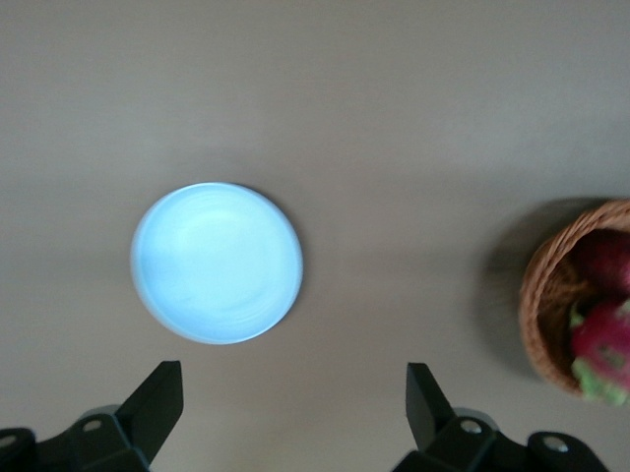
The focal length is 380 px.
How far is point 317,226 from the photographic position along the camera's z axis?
467 mm

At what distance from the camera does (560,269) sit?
460 millimetres

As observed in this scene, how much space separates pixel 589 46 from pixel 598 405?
0.461m

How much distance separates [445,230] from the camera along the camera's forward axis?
1.534ft

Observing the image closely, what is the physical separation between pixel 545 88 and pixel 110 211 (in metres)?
0.533

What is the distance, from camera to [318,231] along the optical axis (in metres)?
0.469

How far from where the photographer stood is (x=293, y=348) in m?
0.503

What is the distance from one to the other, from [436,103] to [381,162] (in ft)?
0.297

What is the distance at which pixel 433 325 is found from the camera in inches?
19.49

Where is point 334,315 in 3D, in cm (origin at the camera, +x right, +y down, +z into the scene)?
(2.1, 9.7, 49.2)

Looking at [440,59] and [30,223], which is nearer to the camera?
[440,59]

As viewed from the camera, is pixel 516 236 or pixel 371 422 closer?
pixel 516 236

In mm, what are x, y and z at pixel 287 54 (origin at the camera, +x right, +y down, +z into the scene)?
(-34, -208, 425)

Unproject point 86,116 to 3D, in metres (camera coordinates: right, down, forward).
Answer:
(-0.270, -0.144, 0.441)

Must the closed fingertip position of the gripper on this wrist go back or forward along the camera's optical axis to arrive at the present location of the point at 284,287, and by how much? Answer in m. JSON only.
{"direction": "forward", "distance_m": 0.303}

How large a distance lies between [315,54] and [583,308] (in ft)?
1.424

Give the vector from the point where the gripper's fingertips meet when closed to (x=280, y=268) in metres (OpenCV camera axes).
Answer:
(-0.036, -0.027, 0.304)

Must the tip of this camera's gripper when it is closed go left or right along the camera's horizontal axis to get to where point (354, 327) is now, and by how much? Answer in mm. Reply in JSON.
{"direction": "right", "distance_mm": 58}

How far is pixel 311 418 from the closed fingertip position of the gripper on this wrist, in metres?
0.406

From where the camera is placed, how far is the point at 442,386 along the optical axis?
514 millimetres

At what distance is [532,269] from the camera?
430 millimetres

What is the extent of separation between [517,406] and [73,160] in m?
0.656

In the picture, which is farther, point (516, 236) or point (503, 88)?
point (516, 236)

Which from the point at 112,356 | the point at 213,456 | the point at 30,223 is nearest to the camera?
the point at 30,223

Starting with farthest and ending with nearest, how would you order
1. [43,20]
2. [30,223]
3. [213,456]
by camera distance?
1. [213,456]
2. [30,223]
3. [43,20]

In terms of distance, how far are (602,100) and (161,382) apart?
52.9 centimetres

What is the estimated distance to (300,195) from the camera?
1.506ft
